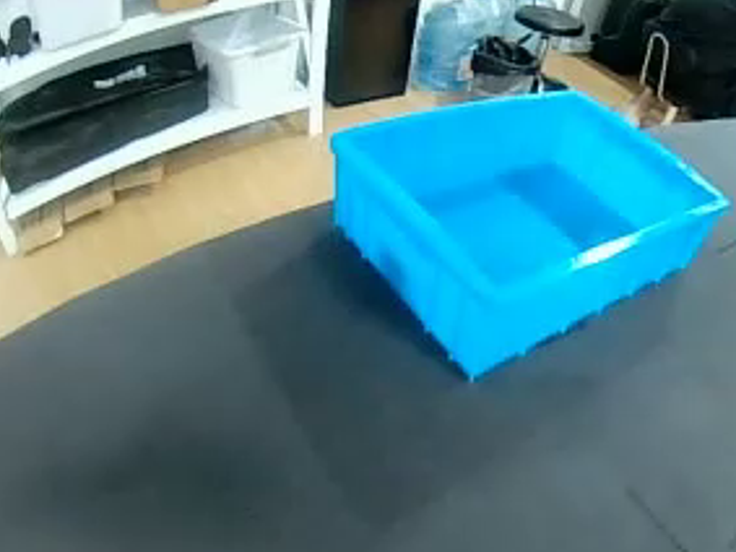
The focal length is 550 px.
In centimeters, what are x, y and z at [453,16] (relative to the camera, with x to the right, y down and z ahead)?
(26.5, -102.6, 197.3)

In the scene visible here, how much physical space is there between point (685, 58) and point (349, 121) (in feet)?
3.843

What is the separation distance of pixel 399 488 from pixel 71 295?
4.569 ft

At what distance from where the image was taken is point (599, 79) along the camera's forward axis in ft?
8.183

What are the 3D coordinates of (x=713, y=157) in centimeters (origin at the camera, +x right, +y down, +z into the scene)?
(37.7, -15.5, 52.7)

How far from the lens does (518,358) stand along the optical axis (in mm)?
304

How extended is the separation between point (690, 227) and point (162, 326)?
342 millimetres

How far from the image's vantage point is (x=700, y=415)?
27.4 cm

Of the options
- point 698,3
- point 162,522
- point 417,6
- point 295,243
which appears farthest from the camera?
point 417,6

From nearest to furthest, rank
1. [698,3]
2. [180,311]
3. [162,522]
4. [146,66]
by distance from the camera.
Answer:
1. [162,522]
2. [180,311]
3. [698,3]
4. [146,66]

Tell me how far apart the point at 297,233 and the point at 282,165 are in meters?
1.409

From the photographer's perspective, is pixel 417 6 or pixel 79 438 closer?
pixel 79 438

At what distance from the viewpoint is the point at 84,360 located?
305 millimetres

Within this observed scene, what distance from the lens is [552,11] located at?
2.129 m

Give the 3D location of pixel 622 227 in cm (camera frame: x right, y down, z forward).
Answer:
(19.6, -4.4, 39.7)

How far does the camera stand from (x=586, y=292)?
0.977 ft

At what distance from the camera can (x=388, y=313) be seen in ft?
1.076

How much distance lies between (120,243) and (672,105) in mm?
1921

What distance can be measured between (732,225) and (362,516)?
0.422 m

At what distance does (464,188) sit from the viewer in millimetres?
414

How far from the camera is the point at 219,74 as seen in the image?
1.658 meters

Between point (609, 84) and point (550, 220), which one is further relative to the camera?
point (609, 84)

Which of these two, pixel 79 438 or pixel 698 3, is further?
pixel 698 3
